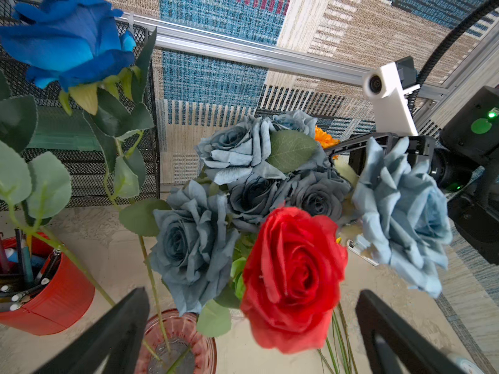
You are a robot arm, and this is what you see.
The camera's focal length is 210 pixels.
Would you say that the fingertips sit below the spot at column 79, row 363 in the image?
No.
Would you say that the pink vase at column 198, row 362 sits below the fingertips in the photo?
Yes.
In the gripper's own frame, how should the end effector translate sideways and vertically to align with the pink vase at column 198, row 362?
To center the pink vase at column 198, row 362 on the tool axis, the gripper moves 7.2 cm to the left and 20.6 cm down.
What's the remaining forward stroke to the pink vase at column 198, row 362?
Roughly 6.9 cm ahead of the tips.
